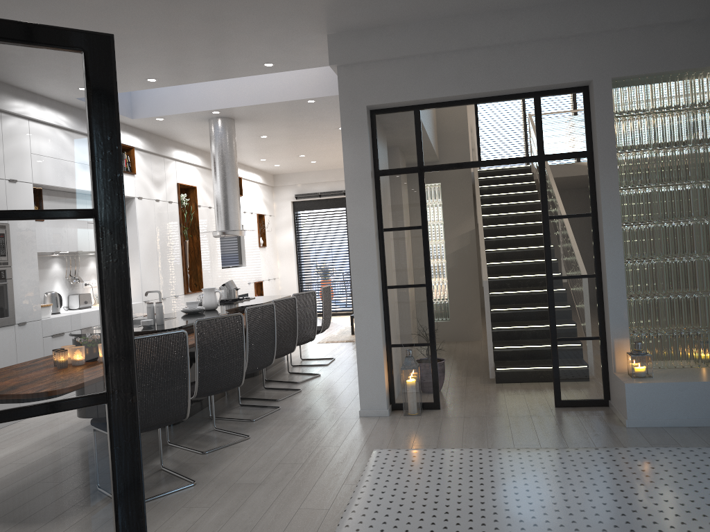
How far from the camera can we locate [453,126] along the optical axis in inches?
212

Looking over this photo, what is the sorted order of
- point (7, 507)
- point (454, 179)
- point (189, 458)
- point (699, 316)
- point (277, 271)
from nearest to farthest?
point (7, 507) < point (189, 458) < point (699, 316) < point (454, 179) < point (277, 271)

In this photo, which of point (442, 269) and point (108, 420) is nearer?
point (108, 420)

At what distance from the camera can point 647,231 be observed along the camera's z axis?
16.4ft

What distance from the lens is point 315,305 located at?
288 inches

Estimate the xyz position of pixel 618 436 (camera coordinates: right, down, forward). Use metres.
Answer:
(1.87, 1.33, 4.38)

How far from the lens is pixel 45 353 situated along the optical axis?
158 centimetres

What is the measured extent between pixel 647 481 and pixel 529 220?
5.87 meters

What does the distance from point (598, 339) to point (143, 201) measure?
20.5ft

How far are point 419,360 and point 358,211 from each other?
1.43 metres

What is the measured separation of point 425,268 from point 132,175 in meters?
4.84

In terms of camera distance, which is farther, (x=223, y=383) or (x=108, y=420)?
(x=223, y=383)

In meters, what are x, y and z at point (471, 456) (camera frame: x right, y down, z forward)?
(0.78, 1.38, 4.12)

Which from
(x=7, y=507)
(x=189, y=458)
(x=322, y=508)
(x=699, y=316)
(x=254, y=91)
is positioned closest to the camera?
(x=7, y=507)

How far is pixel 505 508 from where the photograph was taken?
3.28m

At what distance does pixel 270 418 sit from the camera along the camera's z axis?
5531 millimetres

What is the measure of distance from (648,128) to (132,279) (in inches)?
259

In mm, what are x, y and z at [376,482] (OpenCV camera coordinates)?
(134, 1425, 3764)

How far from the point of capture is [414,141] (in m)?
5.45

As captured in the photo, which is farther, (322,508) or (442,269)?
(442,269)

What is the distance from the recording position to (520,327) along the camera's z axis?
6792 mm

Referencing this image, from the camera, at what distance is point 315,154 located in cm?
1169

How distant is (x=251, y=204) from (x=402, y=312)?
7905mm
